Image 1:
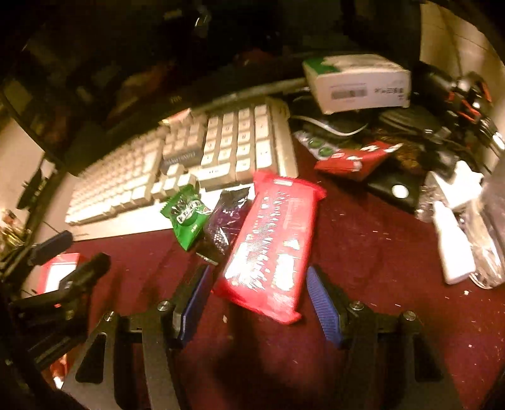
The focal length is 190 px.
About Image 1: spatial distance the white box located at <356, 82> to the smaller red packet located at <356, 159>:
8.4 cm.
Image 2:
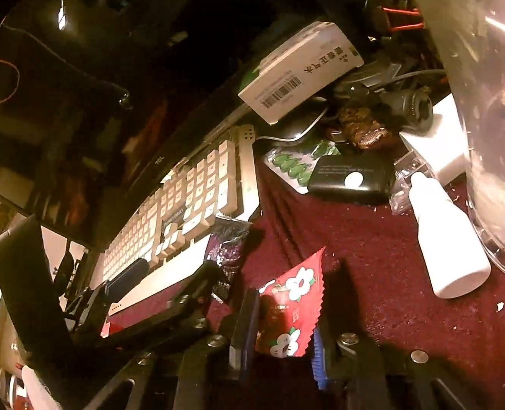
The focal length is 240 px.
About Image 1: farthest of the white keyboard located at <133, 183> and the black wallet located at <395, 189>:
The white keyboard.
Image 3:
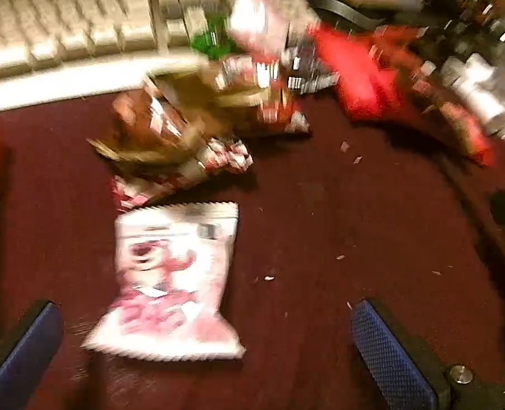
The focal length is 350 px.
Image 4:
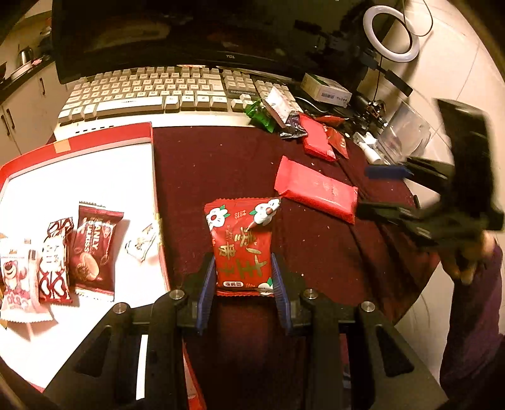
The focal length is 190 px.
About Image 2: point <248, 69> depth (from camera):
23.2 cm.
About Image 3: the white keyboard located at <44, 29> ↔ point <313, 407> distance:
34.4 cm.
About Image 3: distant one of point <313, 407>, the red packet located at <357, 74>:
The red packet located at <357, 74>.
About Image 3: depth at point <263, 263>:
17.5 cm.
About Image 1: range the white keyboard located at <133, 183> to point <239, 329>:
20.9 cm.
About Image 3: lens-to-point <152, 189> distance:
18.5 cm.
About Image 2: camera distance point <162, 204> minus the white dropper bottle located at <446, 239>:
24.2 cm.
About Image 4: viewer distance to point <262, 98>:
31.1 cm.
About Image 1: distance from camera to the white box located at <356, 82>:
12.5 cm.
